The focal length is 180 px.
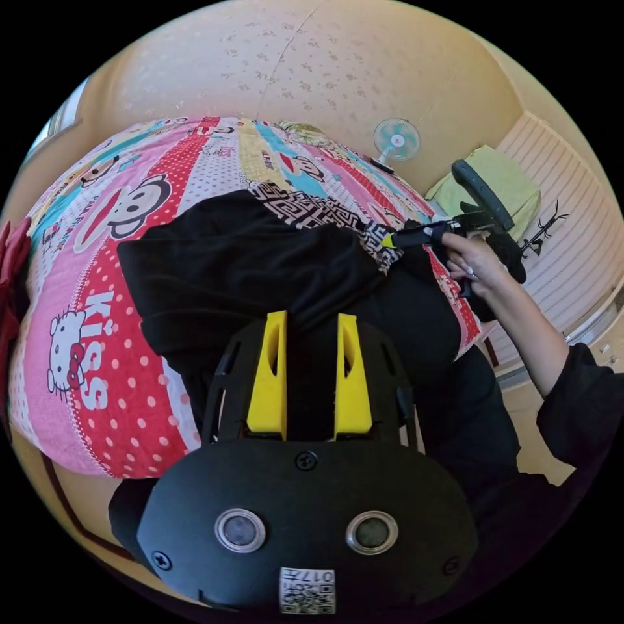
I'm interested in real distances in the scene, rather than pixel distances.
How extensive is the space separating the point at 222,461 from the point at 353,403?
0.053 meters

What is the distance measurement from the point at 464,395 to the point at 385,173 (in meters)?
1.412

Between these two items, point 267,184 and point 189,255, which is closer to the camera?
point 189,255

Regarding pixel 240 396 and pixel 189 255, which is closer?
pixel 240 396

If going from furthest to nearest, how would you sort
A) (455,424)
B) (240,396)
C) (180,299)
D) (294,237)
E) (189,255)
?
(455,424)
(294,237)
(189,255)
(180,299)
(240,396)

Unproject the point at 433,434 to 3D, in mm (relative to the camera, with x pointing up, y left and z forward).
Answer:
(-306, -314, 364)

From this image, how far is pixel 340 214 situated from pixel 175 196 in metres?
0.302

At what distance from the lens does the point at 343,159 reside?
758mm

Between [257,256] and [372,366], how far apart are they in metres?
0.157

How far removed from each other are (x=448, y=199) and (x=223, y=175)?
233.6 centimetres

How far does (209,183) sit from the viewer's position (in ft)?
0.793

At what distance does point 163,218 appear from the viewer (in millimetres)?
174

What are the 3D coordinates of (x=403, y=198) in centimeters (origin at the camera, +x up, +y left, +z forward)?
(61.5, -46.1, 76.3)

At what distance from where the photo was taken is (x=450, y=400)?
0.356 m

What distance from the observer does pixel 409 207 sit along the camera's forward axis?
27.69 inches

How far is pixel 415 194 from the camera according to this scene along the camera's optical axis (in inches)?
39.28

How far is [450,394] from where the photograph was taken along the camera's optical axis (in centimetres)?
36.2

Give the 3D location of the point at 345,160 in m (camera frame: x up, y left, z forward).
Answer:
(0.852, -0.170, 0.766)

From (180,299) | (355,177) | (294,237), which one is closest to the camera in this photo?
(180,299)

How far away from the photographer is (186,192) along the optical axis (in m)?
0.214

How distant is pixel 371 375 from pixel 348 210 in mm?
383

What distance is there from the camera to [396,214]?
1.789 ft
